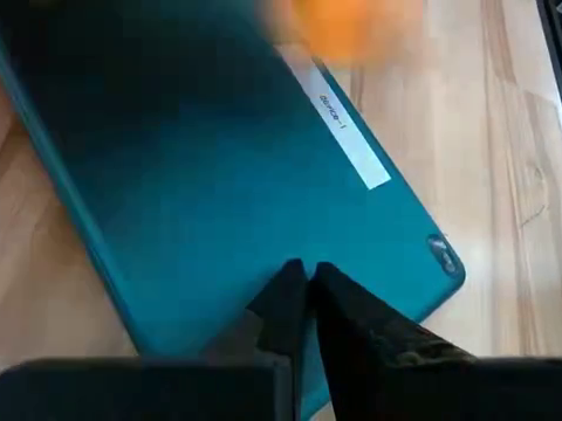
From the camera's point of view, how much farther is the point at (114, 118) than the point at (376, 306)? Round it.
1 inch
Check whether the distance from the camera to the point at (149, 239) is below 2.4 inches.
no
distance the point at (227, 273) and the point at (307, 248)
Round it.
1 inch
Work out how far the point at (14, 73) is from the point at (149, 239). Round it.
2 inches
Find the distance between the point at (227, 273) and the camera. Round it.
4 inches
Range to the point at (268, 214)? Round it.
4 inches
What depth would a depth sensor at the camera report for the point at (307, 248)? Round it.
4 inches
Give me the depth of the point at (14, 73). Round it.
4 inches
